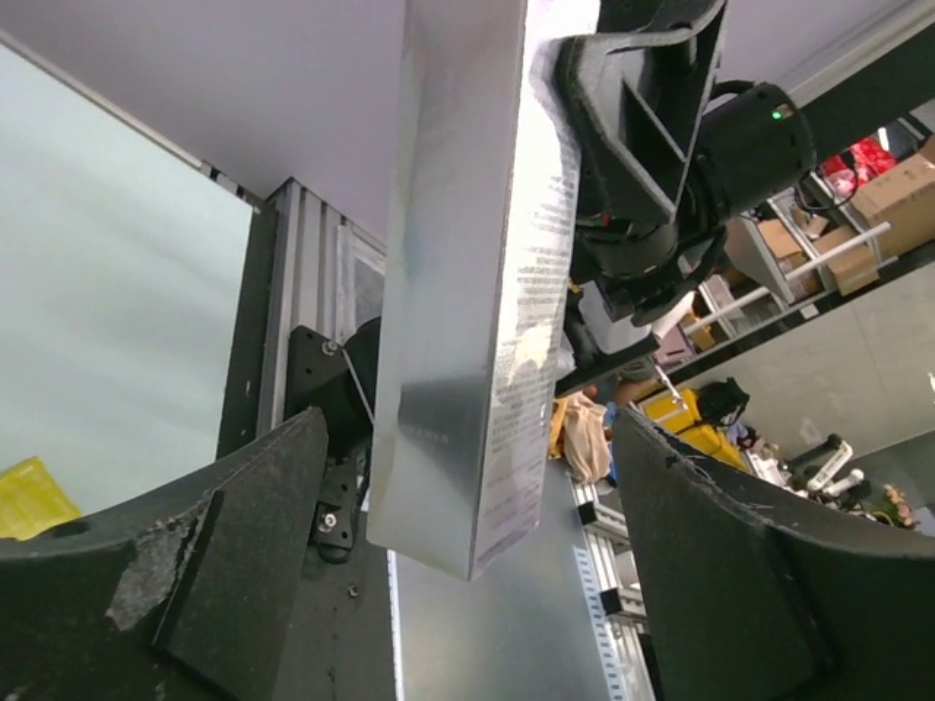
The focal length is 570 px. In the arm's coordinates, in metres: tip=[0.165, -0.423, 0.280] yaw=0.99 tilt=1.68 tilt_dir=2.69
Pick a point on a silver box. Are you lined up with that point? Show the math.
Silver box: pixel (478, 259)
Going straight down, the gripper lands at: (465, 422)
Offset right in the image ≈ -0.025 m (measured in the arm's xy plane; from this camera angle, the point appears right of the landing spot)
Offset up in the image ≈ 0.022 m
Image right, in the arm's axes = (cos(yaw), sin(yaw)) = (cos(0.99), sin(0.99)) = (0.549, 0.836)
Image up, in the arm's axes = (-sin(yaw), cos(yaw)) = (-0.836, 0.549)
Move = offset right × image right + offset up × image up = -0.025 × (0.549, 0.836) + 0.022 × (-0.836, 0.549) = (-0.032, -0.009) m
Target = tip + move = (0.165, -0.423) + (-0.032, -0.009) = (0.133, -0.432) m
Distance to move = √((-0.032)² + (-0.009)²) = 0.033 m
Lined up (within 0.02 m)? 0.033 ≥ 0.02, so no
